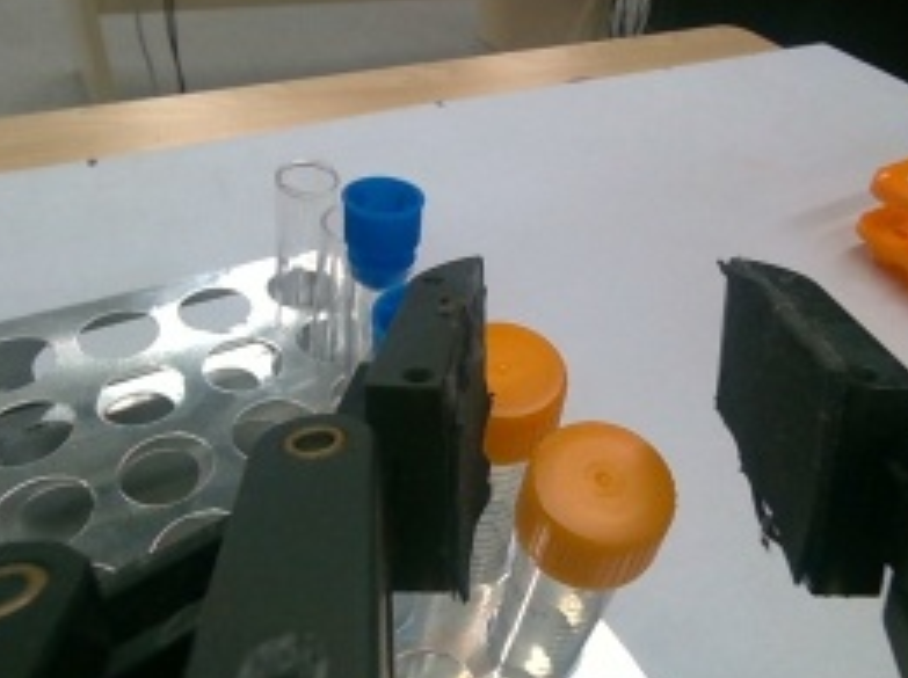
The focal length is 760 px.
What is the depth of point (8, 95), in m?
1.755
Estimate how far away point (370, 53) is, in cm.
212.8
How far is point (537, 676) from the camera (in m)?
0.110
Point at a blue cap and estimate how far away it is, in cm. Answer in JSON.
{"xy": [384, 199], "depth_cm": 15.1}
